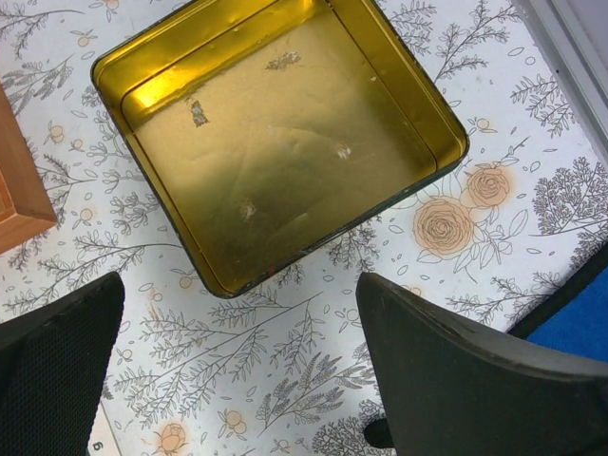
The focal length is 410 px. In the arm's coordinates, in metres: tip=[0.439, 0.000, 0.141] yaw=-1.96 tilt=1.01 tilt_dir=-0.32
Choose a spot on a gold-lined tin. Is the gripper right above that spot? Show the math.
Gold-lined tin: pixel (288, 123)
Going straight down, the gripper lands at: (257, 283)
Error right in the image ≈ 0.018 m
Error up in the image ≈ 0.111 m
Image right, in the arm's axes = (cos(yaw), sin(yaw)) = (cos(-1.96), sin(-1.96)) = (-0.379, -0.925)
Image up, in the arm's axes = (-sin(yaw), cos(yaw)) = (0.925, -0.379)
Move = error right × image right + error up × image up = 0.018 × (-0.379, -0.925) + 0.111 × (0.925, -0.379) = (0.096, -0.059) m
New position = tip + move = (0.439, 0.000) + (0.096, -0.059) = (0.535, -0.059) m
Distance to move = √(0.096² + (-0.059)²) = 0.113 m
Lined up (within 0.02 m)? 0.113 ≥ 0.02, so no
